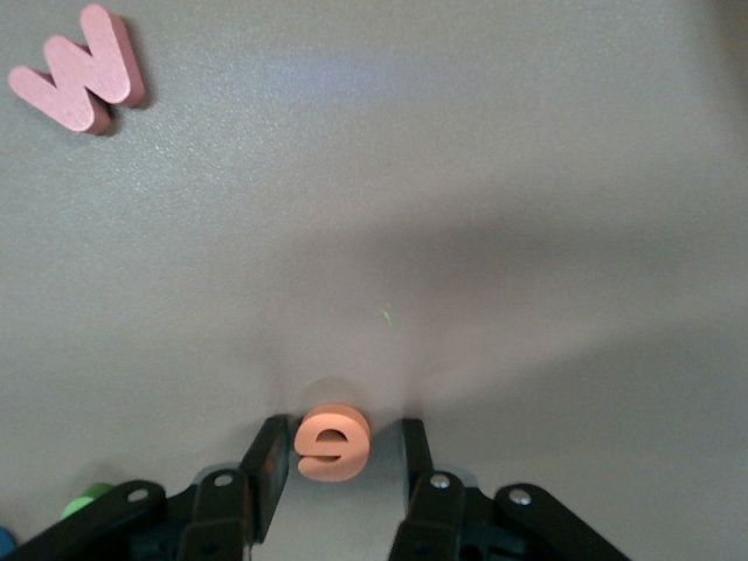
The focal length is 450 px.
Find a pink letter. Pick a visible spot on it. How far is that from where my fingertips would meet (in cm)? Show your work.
Where the fingertips would meet: pixel (347, 446), depth ≈ 16.4 cm
Pink letter: pixel (102, 69), depth ≈ 12.7 cm
Forward = object depth - fingertip depth = 12.7 - 16.4 = -3.7 cm
Right of the fingertips ≈ -6.7 cm
Down from the fingertips ≈ -12.0 cm
Distance = √(forward² + right² + down²) = √((-3.7)² + (-6.7)² + (-12.0)²) = 14.2 cm
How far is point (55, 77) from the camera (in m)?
0.13
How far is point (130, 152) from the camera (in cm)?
13.9
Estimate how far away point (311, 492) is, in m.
0.16
